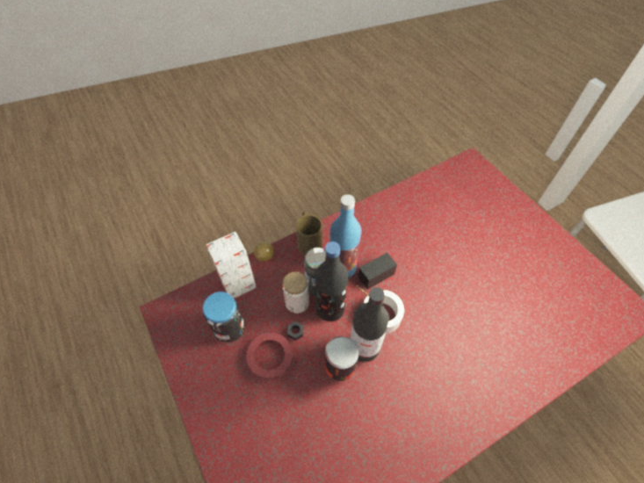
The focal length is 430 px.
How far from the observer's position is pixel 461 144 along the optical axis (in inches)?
106.74

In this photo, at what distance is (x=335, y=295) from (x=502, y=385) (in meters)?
0.46

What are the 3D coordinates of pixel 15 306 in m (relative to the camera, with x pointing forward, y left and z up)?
(2.097, 1.529, -0.322)

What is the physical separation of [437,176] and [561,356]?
634mm

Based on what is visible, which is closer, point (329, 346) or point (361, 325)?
point (361, 325)

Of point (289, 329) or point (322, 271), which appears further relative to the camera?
point (289, 329)

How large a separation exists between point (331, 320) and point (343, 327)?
35mm

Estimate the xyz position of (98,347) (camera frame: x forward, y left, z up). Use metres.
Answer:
(1.982, 1.047, -0.497)

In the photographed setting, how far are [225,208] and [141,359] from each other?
0.92m

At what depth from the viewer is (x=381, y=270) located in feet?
3.73

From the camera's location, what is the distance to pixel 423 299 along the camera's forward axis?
115.1 centimetres

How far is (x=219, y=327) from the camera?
3.253ft

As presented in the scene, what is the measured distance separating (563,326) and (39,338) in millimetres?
2171

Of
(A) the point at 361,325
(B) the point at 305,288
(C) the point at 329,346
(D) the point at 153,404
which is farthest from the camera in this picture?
(D) the point at 153,404

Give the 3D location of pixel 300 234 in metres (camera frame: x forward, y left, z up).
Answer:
(1.152, 0.059, 0.020)

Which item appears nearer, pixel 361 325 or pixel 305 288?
pixel 361 325

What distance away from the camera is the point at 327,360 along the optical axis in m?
0.96

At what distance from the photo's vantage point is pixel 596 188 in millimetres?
2511

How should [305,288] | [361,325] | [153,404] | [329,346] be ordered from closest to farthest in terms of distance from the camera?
[361,325] → [329,346] → [305,288] → [153,404]

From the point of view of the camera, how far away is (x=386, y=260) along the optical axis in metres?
1.15

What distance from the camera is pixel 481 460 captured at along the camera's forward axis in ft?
5.67

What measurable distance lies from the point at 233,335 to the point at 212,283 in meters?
0.19

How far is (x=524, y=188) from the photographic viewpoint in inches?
98.89
